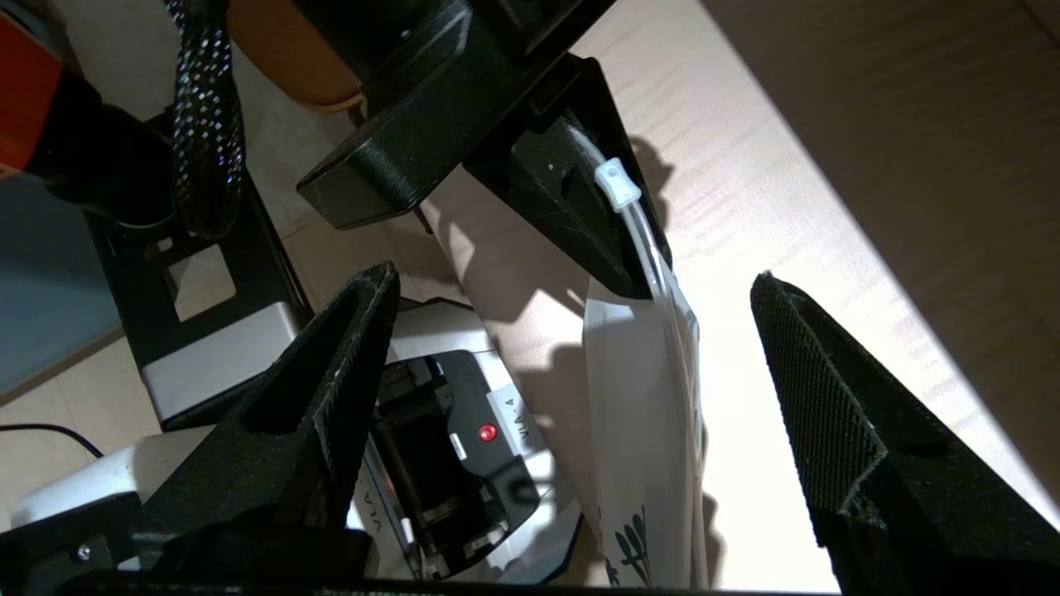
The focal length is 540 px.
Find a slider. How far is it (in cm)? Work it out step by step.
Pixel: (616, 184)
Opposite edges: (604, 163), (629, 204)
Span in the image = sqrt((629 - 604)^2 + (204 - 163)^2) = 48 px
Real span: about 1.4 cm
Distance from the camera = focal length * real span / span in the image = 540 * 1.4 / 48 = 15.8 cm
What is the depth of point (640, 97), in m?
0.330
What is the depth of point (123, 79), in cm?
132.1
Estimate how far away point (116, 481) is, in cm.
22.4
